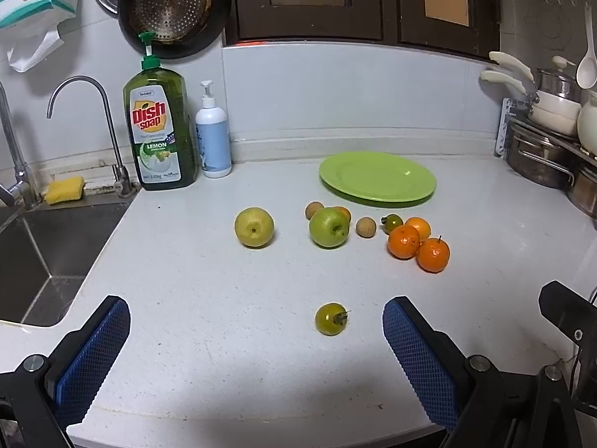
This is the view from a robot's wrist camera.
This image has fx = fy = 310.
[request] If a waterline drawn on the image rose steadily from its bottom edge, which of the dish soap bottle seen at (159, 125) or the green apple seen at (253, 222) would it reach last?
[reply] the dish soap bottle
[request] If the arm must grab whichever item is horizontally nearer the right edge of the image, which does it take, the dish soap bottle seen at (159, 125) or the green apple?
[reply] the green apple
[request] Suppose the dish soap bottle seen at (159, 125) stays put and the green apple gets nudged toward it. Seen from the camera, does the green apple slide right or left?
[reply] left
